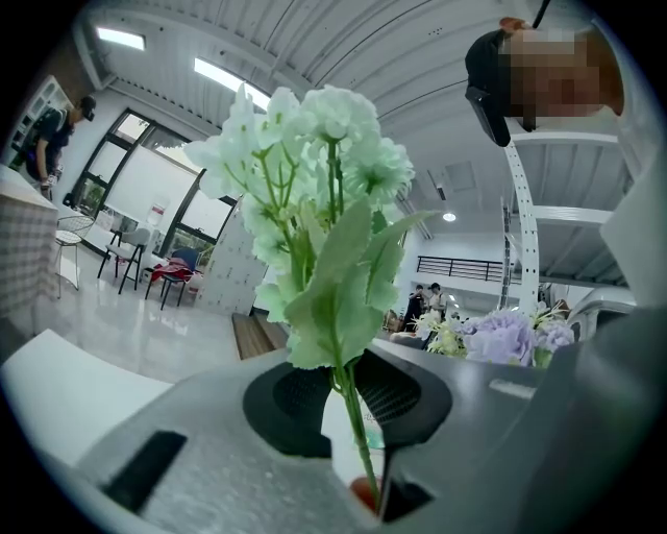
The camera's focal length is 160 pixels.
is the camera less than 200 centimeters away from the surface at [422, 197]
no
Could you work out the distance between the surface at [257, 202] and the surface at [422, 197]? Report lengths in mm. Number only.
5750
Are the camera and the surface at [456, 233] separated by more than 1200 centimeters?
no
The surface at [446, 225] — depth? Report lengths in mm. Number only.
5129
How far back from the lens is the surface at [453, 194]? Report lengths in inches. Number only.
157.6
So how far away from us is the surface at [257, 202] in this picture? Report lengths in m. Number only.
0.087
